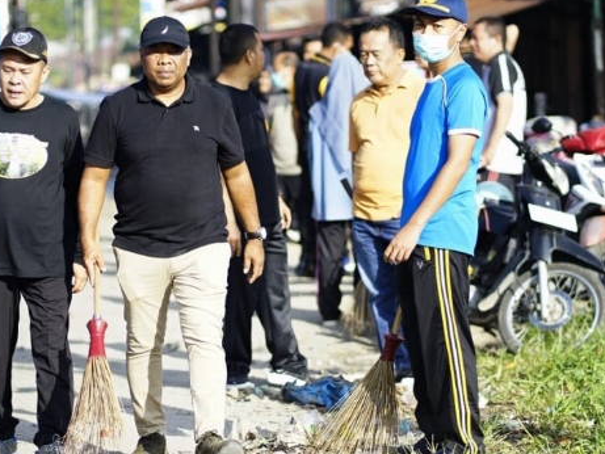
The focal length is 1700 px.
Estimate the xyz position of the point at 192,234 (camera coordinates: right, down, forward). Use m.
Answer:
(-0.44, 0.03, 6.77)

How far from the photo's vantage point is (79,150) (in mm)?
6899

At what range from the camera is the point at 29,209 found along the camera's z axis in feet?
22.1

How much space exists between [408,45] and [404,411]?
376cm

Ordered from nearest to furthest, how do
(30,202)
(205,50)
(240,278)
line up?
(30,202) → (240,278) → (205,50)

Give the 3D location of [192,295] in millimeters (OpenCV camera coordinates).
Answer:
(-441, 276, 6780)

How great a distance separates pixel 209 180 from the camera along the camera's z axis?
22.3ft

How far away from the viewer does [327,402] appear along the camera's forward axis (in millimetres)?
8344

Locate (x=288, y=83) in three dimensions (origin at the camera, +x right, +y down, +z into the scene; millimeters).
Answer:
(-116, -1147, 13542)

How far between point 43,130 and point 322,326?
457 cm

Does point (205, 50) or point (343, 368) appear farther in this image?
point (205, 50)

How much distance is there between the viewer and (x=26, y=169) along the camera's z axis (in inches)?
265

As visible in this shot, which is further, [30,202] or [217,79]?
[217,79]

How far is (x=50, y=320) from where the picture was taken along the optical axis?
22.5ft

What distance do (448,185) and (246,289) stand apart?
219cm

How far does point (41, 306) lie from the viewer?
6.85m

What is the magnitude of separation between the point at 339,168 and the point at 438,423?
144 inches

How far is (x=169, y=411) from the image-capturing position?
27.4 ft

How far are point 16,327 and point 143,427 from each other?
2.23ft

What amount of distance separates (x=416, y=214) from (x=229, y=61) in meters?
2.25

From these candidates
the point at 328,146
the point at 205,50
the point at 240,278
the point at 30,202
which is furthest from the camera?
the point at 205,50

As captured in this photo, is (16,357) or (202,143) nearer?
(202,143)

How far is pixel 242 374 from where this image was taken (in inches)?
344
